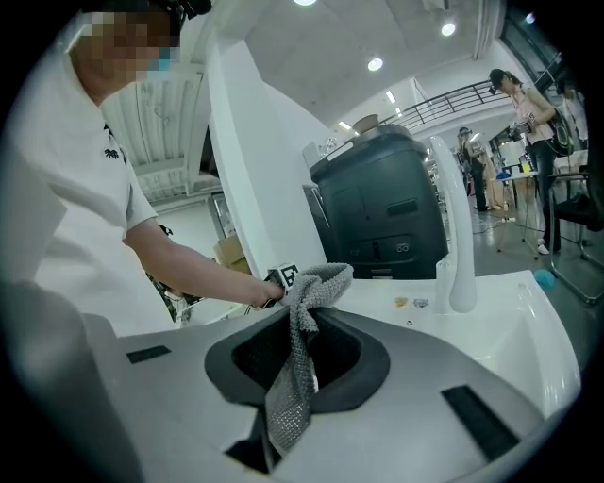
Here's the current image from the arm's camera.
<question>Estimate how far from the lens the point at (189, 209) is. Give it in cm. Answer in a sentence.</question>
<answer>The point at (189, 209) sits 265.4 centimetres from the camera.</answer>
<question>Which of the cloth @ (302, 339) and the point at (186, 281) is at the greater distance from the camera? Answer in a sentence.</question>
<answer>Of the cloth @ (302, 339) and the point at (186, 281), the more distant from the viewpoint is the point at (186, 281).</answer>
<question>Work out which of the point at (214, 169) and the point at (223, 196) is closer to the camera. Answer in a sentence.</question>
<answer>Between the point at (214, 169) and the point at (223, 196), the one more in the foreground is the point at (223, 196).</answer>
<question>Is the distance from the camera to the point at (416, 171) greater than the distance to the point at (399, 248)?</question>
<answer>No</answer>
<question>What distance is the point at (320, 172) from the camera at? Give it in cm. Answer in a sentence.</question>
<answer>The point at (320, 172) appears at a camera distance of 65.7 centimetres.</answer>
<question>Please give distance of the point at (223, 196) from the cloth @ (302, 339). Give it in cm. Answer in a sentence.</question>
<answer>From the point at (223, 196) to the cloth @ (302, 339) it is 245.0 centimetres.</answer>
